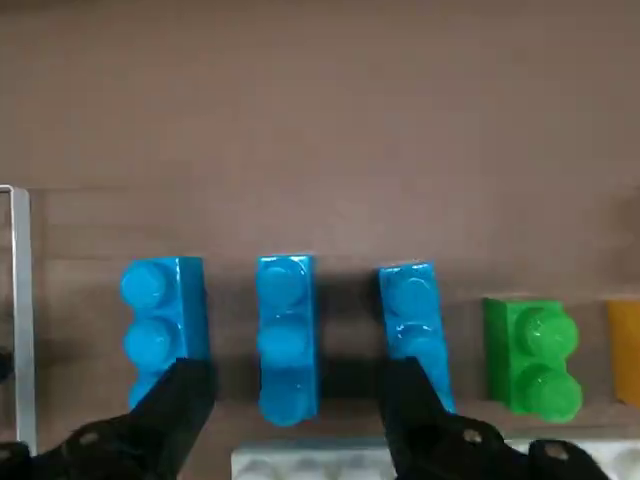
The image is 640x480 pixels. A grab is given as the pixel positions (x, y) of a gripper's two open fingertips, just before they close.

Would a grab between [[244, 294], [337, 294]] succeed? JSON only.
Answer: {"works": true}

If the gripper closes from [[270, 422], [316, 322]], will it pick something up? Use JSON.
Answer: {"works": false, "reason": "finger_hits_object"}

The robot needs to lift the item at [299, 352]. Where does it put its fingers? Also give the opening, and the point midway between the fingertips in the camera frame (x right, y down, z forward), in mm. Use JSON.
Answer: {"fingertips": [[249, 332], [335, 327]], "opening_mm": 53, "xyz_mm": [-19, 53, 237]}

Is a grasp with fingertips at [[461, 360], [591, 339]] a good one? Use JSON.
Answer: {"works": true}

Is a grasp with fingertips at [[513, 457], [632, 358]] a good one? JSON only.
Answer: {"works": false, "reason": "slips"}

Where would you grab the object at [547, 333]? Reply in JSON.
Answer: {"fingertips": [[473, 351], [576, 353]]}

